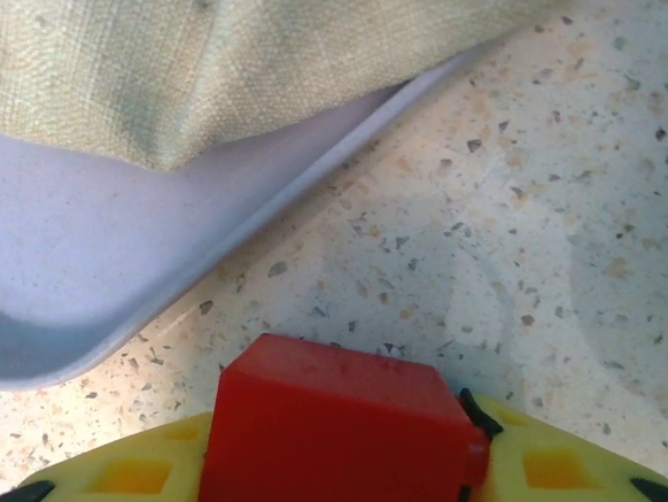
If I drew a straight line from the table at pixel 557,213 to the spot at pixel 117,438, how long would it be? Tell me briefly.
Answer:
approx 111 mm
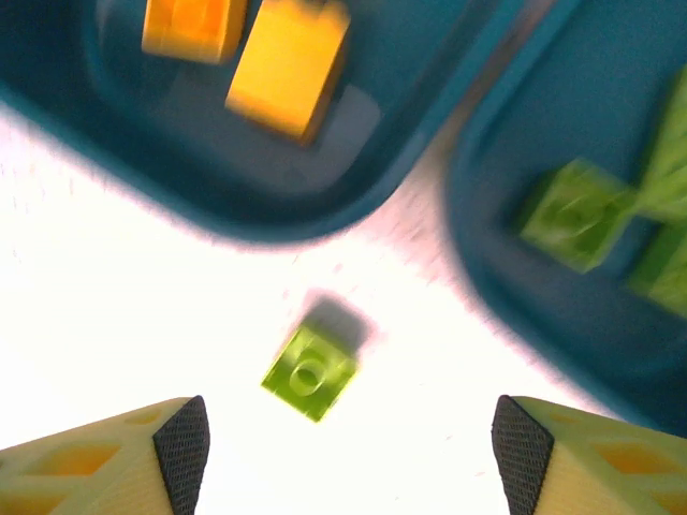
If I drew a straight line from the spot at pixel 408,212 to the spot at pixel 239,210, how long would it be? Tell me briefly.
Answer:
approx 76 mm
